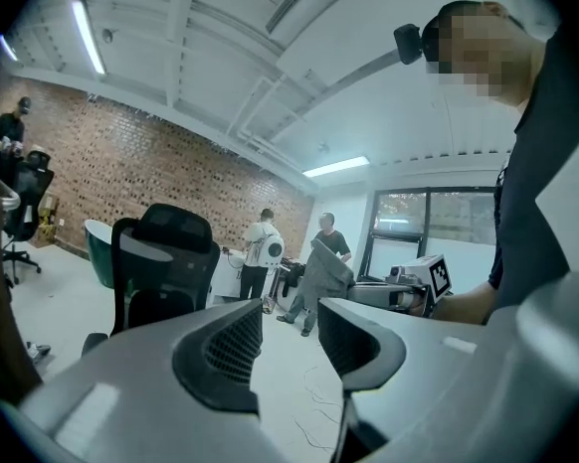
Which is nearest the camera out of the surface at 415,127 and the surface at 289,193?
the surface at 415,127
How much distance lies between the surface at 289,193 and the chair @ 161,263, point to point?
288 cm
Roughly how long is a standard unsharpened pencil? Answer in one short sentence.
A standard unsharpened pencil is about 19 centimetres long.
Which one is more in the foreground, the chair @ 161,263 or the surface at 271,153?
the chair @ 161,263
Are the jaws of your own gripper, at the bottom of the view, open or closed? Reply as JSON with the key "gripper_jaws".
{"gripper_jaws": "open"}
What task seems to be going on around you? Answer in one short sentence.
A person wearing a head-mounted device seems to be handling a gripper tool with a square marker, holding grey cloth-like material.
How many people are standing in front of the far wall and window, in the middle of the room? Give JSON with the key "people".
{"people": 2}
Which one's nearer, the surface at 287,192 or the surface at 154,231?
the surface at 154,231
